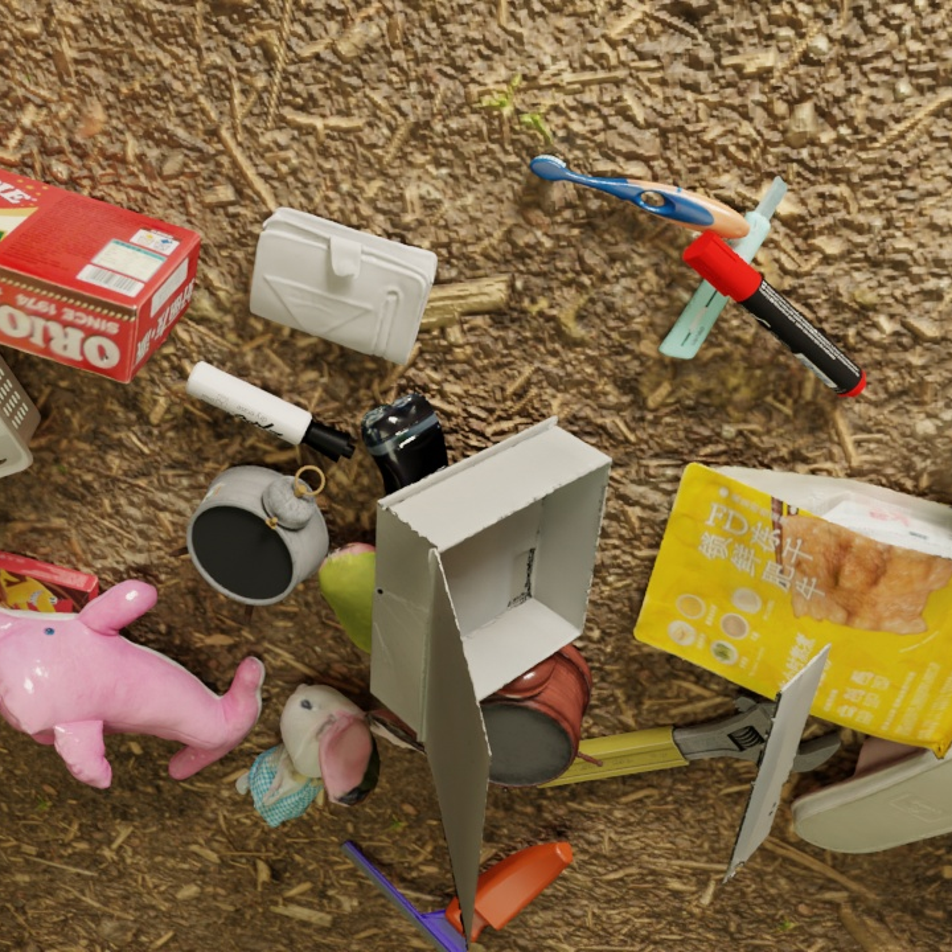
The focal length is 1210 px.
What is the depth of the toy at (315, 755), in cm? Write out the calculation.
Opposite edges: (349, 698), (269, 826)
Physical span across the line of sight: about 12.6 cm
Apparent span = sqrt((349 - 269)^2 + (826 - 698)^2) = 151 px
Distance = focal length * physical span / apparent span = 1210 * 12.6 / 151 = 101.0 cm
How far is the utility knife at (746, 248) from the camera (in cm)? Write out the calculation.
Opposite edges: (783, 179), (673, 358)
Physical span across the line of sight: about 12.7 cm
Apparent span = sqrt((783 - 673)^2 + (358 - 179)^2) = 210 px
Distance = focal length * physical span / apparent span = 1210 * 12.7 / 210 = 73.2 cm
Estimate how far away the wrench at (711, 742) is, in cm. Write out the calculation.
Opposite edges: (579, 749), (839, 734)
Physical span across the line of sight: about 20.8 cm
Apparent span = sqrt((839 - 579)^2 + (749 - 734)^2) = 260 px
Distance = focal length * physical span / apparent span = 1210 * 20.8 / 260 = 96.8 cm
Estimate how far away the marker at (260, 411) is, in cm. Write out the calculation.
Opposite edges: (189, 374), (353, 453)
Physical span across the line of sight: about 12.8 cm
Apparent span = sqrt((353 - 189)^2 + (453 - 374)^2) = 182 px
Distance = focal length * physical span / apparent span = 1210 * 12.8 / 182 = 85.1 cm
